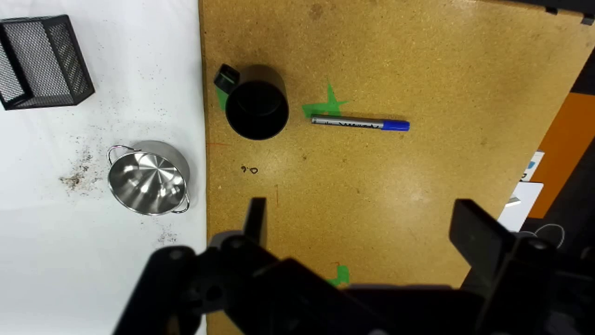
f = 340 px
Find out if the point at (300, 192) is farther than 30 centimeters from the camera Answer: yep
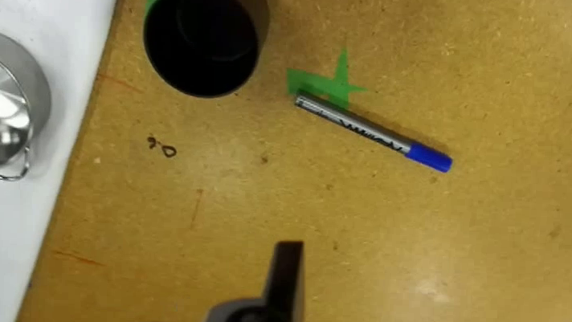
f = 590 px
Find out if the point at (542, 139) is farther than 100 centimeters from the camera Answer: nope
